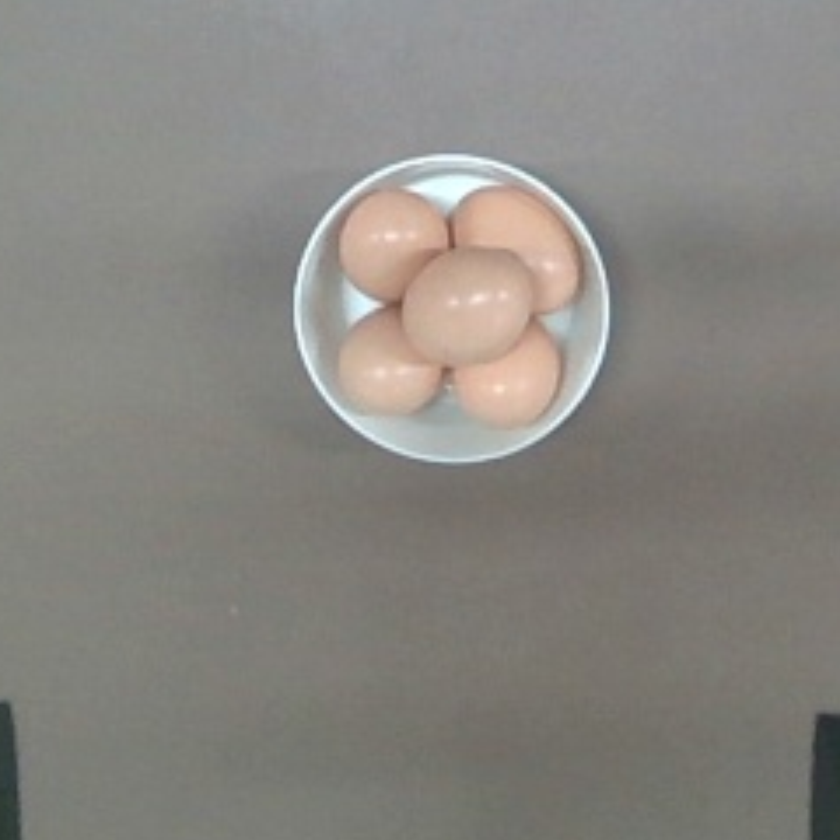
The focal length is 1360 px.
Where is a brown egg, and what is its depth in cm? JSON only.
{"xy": [495, 215], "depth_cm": 51.8}
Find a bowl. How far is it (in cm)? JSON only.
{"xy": [442, 432], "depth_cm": 52.6}
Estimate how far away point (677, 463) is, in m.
0.57
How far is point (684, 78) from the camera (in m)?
0.54
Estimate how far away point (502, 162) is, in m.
0.55
